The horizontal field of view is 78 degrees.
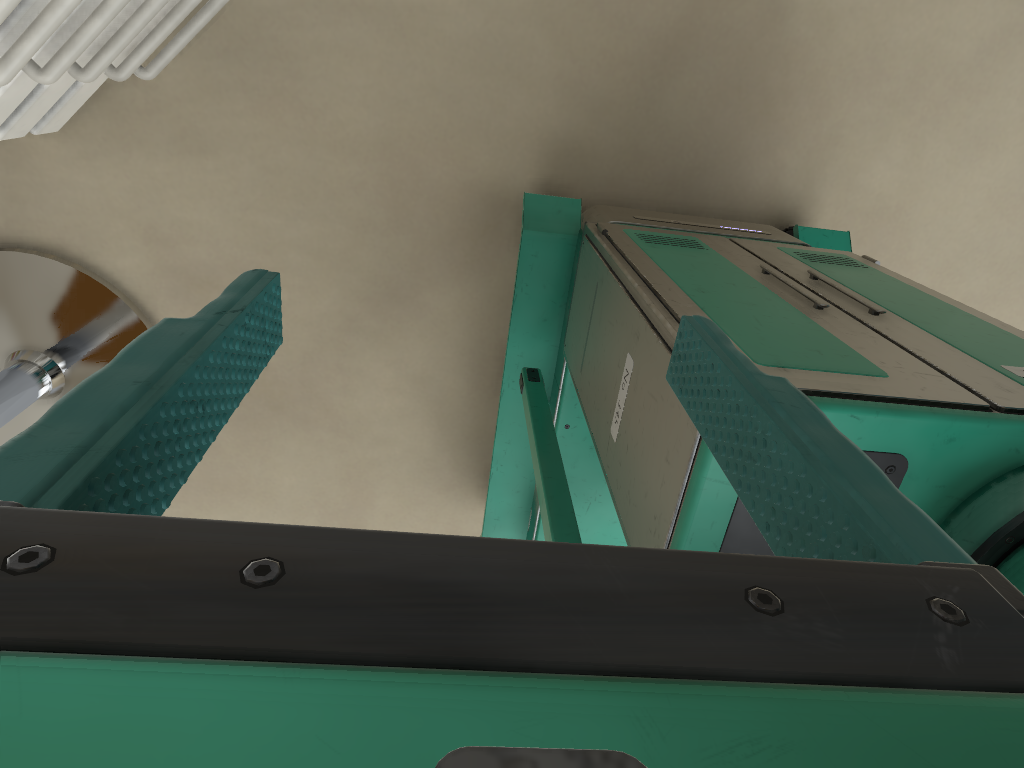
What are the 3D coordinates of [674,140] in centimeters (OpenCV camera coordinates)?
(27.1, -40.6, 104.8)

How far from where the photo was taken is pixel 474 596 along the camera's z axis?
70 mm

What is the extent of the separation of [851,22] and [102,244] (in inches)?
50.18

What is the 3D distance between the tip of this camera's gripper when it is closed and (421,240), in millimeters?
933

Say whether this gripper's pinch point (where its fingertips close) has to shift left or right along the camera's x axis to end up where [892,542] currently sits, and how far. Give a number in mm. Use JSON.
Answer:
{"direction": "right", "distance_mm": 75}

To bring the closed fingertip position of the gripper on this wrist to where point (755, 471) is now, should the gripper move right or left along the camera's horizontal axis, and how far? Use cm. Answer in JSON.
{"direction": "right", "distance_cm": 6.8}

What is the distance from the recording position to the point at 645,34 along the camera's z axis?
0.975 m

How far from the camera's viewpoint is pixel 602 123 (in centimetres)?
103.0

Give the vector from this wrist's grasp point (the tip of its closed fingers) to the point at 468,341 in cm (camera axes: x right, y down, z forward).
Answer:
(-7.3, -6.2, 98.3)

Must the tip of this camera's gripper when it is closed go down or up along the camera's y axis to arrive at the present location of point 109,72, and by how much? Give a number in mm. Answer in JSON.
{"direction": "up", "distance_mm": 376}

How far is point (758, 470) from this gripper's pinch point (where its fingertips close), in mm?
97

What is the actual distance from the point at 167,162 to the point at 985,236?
4.713 ft

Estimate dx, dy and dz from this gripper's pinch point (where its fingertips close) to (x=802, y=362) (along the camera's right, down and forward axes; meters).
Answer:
(0.215, 0.003, 0.238)

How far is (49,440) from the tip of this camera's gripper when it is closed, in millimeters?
127

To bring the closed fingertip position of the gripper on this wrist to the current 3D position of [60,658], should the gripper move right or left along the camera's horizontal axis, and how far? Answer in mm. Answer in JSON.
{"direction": "left", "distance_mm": 32}

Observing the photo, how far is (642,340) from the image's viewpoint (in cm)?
55.0

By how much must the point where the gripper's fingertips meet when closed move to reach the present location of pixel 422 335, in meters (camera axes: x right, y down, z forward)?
(-0.159, -0.072, 0.972)

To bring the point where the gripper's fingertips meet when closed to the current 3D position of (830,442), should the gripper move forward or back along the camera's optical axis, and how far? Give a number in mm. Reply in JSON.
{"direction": "back", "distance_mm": 69}

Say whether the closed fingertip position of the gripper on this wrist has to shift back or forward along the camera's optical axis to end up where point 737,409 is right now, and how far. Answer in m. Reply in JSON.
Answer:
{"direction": "back", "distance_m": 0.045}

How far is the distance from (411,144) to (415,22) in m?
0.174
